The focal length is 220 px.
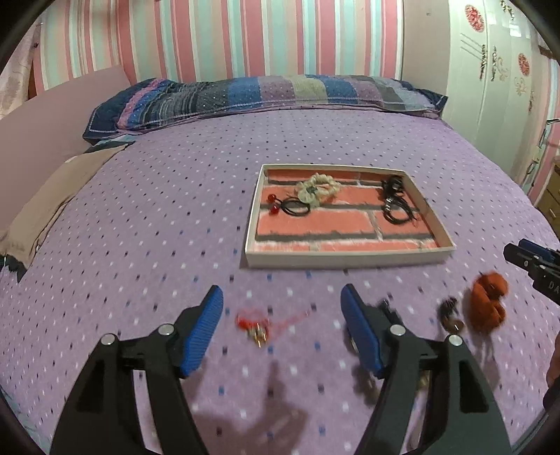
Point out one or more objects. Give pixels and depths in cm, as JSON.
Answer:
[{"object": "cream scrunchie", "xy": [316, 187], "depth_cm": 39.0}, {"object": "bed cover", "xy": [139, 209], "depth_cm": 40.8}, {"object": "red-corded trinket", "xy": [252, 323], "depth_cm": 23.2}, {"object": "brick-lined tray", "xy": [350, 260], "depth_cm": 27.3}]

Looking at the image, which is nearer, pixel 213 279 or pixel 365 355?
pixel 365 355

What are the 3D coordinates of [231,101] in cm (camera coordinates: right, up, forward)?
(-23.2, 60.6, 87.5)

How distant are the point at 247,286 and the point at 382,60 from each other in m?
1.853

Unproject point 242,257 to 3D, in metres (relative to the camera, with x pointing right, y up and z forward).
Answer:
(-0.056, -0.040, 0.309)

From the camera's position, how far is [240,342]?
0.713ft

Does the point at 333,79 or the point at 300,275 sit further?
the point at 333,79

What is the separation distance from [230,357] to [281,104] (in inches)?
39.35

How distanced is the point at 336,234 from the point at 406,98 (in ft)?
3.894

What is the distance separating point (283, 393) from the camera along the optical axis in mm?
173

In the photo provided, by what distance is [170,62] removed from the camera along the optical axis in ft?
3.614

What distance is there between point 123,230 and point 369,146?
0.682m

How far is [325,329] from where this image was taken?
0.737 ft

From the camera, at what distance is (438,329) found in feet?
0.660

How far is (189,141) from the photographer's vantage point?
68.2 cm

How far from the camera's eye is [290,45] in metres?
1.117

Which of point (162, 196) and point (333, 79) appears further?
point (333, 79)

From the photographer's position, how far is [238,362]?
20.0 centimetres
